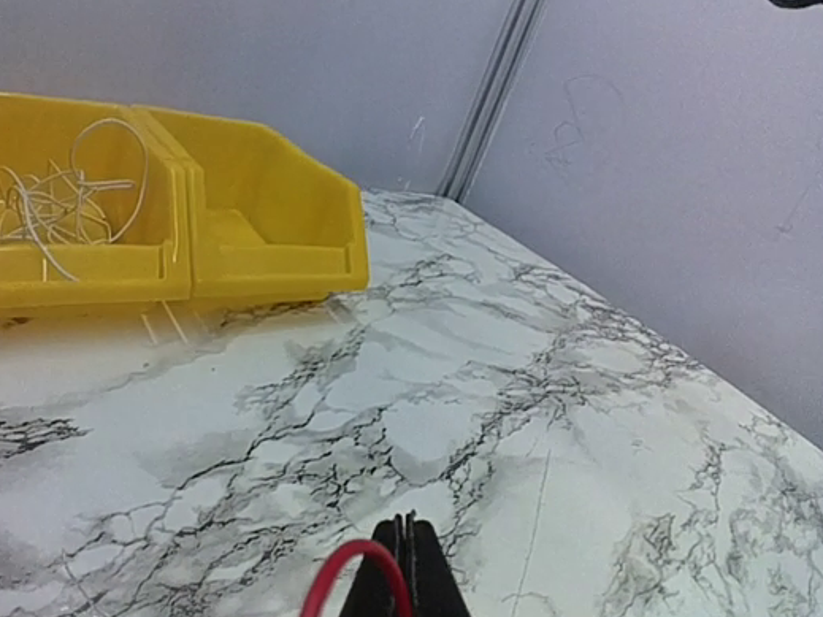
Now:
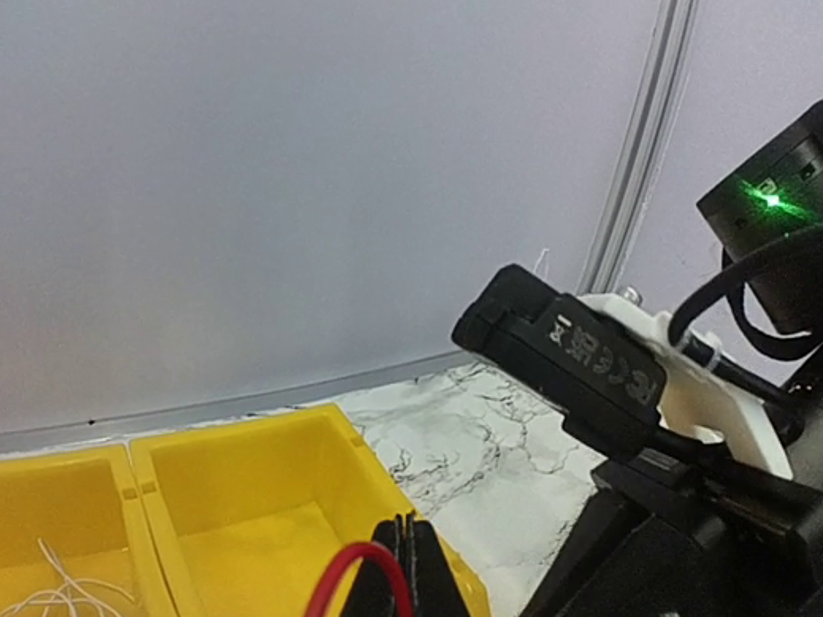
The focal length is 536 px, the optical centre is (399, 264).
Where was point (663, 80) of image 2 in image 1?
[527, 9]
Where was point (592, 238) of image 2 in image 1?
[461, 123]
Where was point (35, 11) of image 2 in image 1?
out of view
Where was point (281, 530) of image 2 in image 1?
[212, 215]
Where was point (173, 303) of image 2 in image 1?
[155, 75]
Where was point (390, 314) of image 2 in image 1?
[300, 133]
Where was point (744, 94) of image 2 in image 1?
[586, 20]
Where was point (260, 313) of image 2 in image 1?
[211, 100]
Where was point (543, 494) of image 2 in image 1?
[405, 246]
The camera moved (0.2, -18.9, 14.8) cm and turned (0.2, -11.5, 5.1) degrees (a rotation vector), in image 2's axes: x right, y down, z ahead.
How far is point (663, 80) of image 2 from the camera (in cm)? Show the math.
Match in image 1: (527, 9)
Lens distortion: too large to triangulate
Depth by eye ~ 51.0 cm
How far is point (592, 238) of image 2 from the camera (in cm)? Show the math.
Match in image 1: (461, 123)
Lens distortion: too large to triangulate
Depth by eye ~ 59.0 cm
